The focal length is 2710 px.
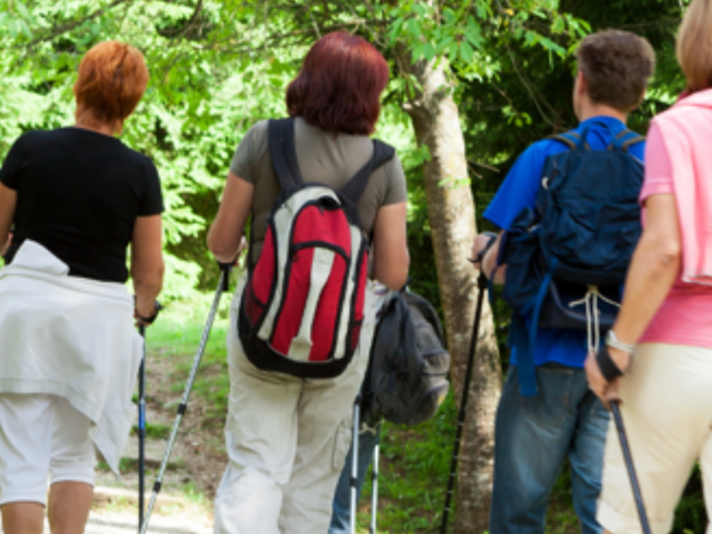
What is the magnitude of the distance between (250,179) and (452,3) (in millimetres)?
7441

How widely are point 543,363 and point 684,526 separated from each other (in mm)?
11294

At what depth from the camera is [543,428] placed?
903 centimetres

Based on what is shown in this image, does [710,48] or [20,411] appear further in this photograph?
[20,411]

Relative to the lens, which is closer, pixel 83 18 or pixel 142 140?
pixel 83 18

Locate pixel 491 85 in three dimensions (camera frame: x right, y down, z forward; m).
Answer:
(1.16, -1.56, 23.30)

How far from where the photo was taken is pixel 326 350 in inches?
360

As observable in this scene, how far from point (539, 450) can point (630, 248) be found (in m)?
0.88

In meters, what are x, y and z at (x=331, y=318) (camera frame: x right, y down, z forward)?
(-0.08, 0.17, 9.10)

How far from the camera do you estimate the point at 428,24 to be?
1525 cm

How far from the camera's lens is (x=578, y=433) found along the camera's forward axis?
30.0ft

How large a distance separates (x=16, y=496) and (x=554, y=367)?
1.95 metres

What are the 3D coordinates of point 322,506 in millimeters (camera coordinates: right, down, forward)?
(-123, 878, 9902)

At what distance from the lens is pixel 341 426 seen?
9727 mm

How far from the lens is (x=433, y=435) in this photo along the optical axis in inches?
1032

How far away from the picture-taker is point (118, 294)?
31.9 feet

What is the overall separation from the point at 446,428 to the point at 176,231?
64.9 ft

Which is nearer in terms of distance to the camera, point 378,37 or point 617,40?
point 617,40

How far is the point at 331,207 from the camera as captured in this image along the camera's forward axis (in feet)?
30.0

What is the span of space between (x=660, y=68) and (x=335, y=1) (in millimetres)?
2961

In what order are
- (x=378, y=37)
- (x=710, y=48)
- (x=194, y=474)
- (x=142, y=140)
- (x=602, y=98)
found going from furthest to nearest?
1. (x=142, y=140)
2. (x=194, y=474)
3. (x=378, y=37)
4. (x=602, y=98)
5. (x=710, y=48)

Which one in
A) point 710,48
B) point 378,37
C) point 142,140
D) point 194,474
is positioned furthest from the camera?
point 142,140

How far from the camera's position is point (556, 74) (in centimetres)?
2284
